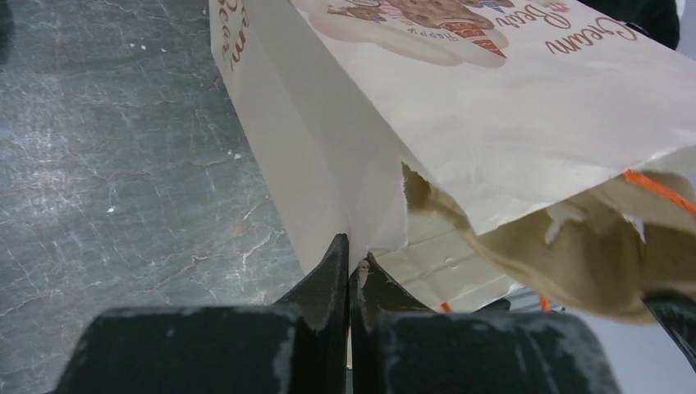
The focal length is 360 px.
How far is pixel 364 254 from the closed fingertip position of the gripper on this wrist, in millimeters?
32

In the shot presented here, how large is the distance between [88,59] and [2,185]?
4.29 inches

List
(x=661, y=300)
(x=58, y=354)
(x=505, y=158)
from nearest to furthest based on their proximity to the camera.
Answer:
(x=505, y=158)
(x=661, y=300)
(x=58, y=354)

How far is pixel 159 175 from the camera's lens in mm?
300

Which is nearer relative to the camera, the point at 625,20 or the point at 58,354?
the point at 58,354

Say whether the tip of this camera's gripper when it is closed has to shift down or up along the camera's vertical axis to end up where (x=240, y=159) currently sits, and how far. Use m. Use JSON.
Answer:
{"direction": "up", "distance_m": 0.054}

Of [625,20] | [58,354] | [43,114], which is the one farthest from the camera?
[625,20]

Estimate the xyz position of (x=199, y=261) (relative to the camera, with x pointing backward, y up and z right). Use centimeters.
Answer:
(-33.5, -6.0, -14.6)

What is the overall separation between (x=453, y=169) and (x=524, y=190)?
20mm

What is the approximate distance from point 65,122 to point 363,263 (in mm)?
275

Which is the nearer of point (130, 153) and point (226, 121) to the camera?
point (130, 153)

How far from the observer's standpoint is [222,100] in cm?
31.0

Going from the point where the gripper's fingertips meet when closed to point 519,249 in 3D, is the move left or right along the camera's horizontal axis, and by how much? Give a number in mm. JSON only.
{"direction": "right", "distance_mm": 98}

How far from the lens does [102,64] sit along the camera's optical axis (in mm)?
262

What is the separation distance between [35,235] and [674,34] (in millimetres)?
725

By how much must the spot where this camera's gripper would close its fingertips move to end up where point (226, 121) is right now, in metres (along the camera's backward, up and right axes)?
(-0.167, 0.087, -0.111)

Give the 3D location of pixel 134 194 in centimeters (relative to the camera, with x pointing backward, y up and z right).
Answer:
(-29.4, 0.3, -18.3)

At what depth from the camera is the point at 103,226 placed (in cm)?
28.9

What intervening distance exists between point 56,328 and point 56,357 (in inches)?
1.07

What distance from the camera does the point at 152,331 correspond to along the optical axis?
0.106 feet

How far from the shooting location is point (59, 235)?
0.905 feet

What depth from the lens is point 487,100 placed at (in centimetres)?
12.7

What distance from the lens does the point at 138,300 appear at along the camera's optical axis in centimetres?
31.7

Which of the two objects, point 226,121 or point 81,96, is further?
point 226,121

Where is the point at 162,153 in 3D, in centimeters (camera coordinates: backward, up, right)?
(-29.7, 3.8, -16.1)

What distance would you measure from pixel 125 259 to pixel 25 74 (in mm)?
154

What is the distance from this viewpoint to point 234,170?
330mm
